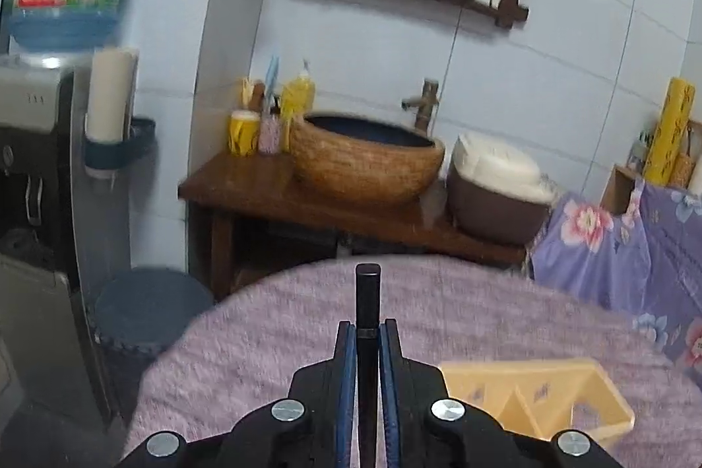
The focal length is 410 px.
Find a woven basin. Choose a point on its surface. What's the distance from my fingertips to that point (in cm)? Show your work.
Where the fingertips would meet: pixel (367, 335), depth ≈ 13.1 cm
Woven basin: pixel (361, 160), depth ≈ 82.2 cm
Forward = object depth - fingertip depth = 82.2 - 13.1 = 69.1 cm
Right of the fingertips ≈ -1.4 cm
Down from the fingertips ≈ -17.7 cm
Straight-line distance = sqrt(forward^2 + right^2 + down^2) = sqrt(69.1^2 + (-1.4)^2 + (-17.7)^2) = 71.3 cm
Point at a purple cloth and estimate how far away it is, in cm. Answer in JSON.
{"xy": [698, 288], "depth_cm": 76.4}
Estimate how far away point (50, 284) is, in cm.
65.4
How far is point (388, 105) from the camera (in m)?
1.19
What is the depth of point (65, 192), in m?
0.61
